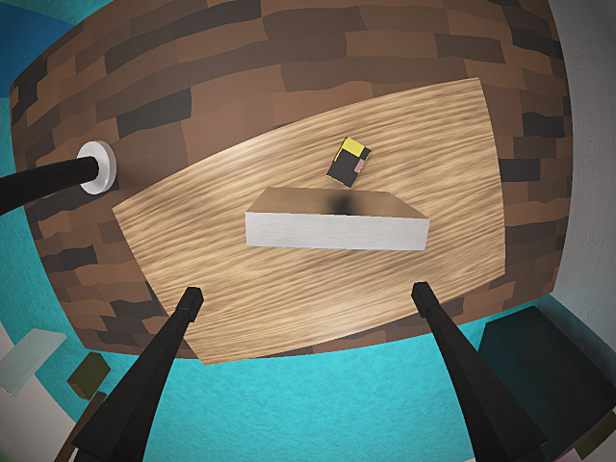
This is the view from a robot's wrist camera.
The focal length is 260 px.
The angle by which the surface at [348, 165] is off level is 0°.
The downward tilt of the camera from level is 71°.
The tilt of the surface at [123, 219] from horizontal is 1°.
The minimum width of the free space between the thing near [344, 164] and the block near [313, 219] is 5 mm.
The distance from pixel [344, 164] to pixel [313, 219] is 131 mm.
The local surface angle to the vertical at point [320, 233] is 90°.
